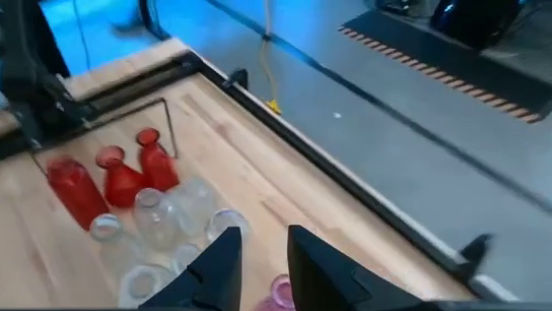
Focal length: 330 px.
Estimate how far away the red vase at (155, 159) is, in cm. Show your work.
Real size: about 4.5 cm
Edges: (141, 164), (168, 155)
Size in the image = sqrt((168 - 141)^2 + (164 - 155)^2) = 28 px
Distance = focal length * real size / size in the image = 330 * 4.5 / 28 = 53.0 cm
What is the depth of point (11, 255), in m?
0.542
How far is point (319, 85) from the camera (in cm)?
221.3
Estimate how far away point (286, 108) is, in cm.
206.7
